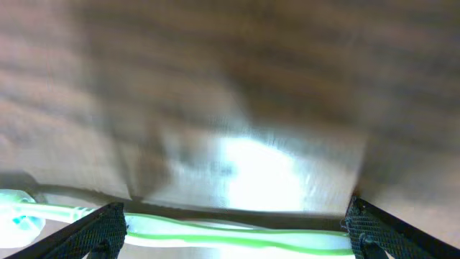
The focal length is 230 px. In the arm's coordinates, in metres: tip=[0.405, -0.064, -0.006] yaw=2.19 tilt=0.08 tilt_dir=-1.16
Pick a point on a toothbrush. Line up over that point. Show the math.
Toothbrush: at (155, 231)
Where the gripper would land: (230, 201)
Gap right in the image ≈ -0.034 m
Gap up in the image ≈ -0.017 m
Image right, in the arm's axes = (cos(yaw), sin(yaw)) = (cos(2.19), sin(2.19)) = (-0.580, 0.814)
Image up, in the arm's axes = (-sin(yaw), cos(yaw)) = (-0.814, -0.580)
Move = gap right * image right + gap up * image up = -0.034 * (-0.580, 0.814) + (-0.017) * (-0.814, -0.580) = (0.034, -0.018) m
Target = tip + move = (0.405, -0.064) + (0.034, -0.018) = (0.439, -0.082) m
Distance to move = sqrt(0.034^2 + (-0.018)^2) = 0.038 m
Lined up before moving (within 0.02 m)? 0.038 >= 0.02, so no
